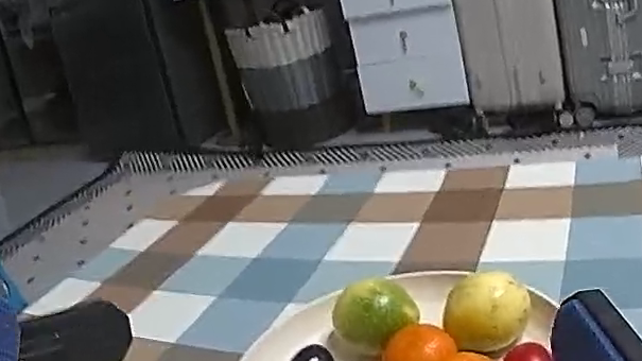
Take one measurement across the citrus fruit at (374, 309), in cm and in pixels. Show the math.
Physical size ≈ 4.8 cm
Edges: (340, 336), (402, 287)
Size in the image = √((402 − 340)² + (336 − 287)²) = 79 px
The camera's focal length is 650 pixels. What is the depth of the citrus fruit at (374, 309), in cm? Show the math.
Depth = focal length × physical size / size in the image = 650 × 4.8 / 79 = 39.5 cm
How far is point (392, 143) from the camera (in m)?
2.402
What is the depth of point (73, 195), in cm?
274.6
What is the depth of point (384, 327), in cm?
37.0
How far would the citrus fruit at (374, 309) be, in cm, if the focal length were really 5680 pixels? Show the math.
Depth = focal length × physical size / size in the image = 5680 × 4.8 / 79 = 345.1 cm
